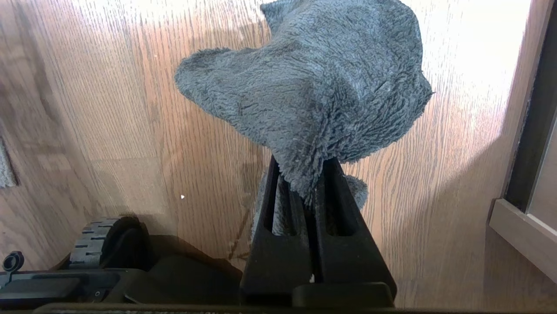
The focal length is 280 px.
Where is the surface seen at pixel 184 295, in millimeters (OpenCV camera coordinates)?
(-133, 203, 405)

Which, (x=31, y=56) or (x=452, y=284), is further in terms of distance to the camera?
(x=452, y=284)

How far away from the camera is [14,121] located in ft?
1.58

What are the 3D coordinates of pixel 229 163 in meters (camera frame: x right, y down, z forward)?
(-0.082, 0.011, 0.500)

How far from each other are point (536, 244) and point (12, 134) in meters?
0.89

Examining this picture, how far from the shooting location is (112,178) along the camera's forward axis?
0.52m

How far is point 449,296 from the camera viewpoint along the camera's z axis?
59.9cm

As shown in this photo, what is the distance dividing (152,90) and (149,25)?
98 millimetres

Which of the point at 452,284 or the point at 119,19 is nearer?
the point at 119,19

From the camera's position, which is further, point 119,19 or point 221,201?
point 221,201

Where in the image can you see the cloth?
(313, 87)

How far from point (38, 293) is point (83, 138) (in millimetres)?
254

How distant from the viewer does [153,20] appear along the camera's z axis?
423mm

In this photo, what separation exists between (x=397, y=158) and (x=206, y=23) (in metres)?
0.39

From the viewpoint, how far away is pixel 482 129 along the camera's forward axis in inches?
18.63

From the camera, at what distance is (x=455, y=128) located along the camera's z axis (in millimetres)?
473

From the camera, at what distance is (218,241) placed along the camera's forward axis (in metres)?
0.56

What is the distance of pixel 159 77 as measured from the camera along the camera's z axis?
0.45m
